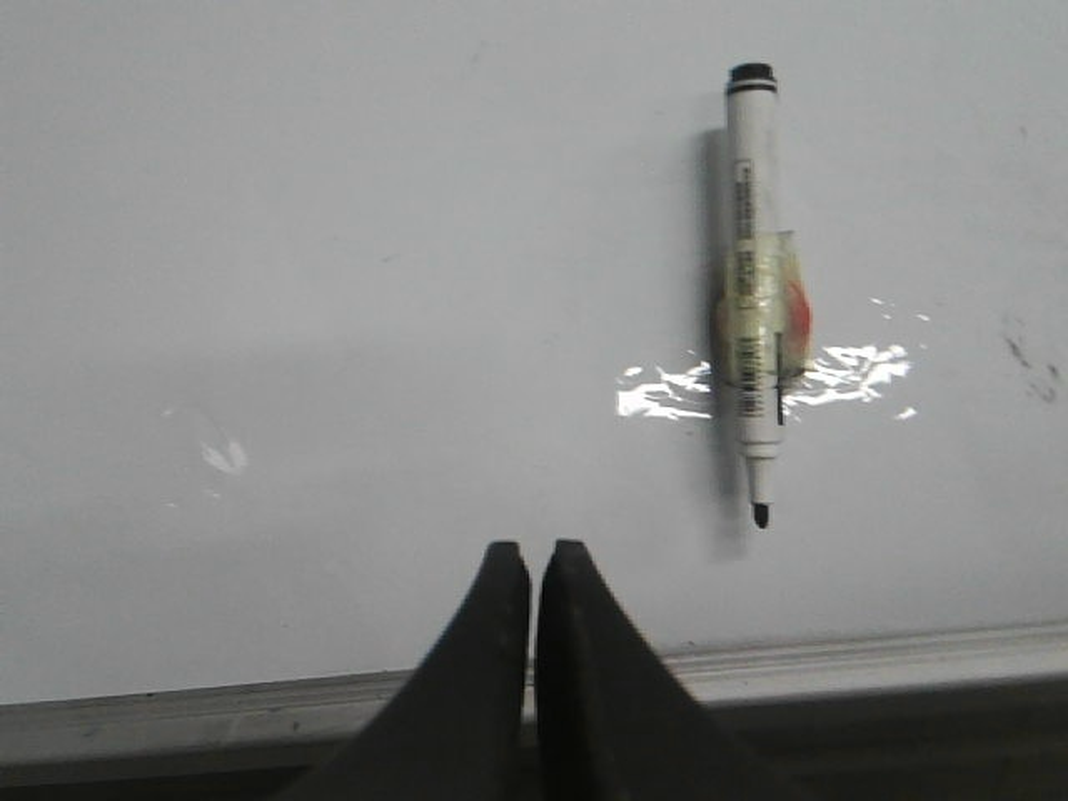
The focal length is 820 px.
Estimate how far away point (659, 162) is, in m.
0.26
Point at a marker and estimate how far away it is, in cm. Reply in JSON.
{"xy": [765, 317], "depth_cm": 23.5}
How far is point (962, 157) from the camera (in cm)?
26.4
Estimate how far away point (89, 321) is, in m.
0.27
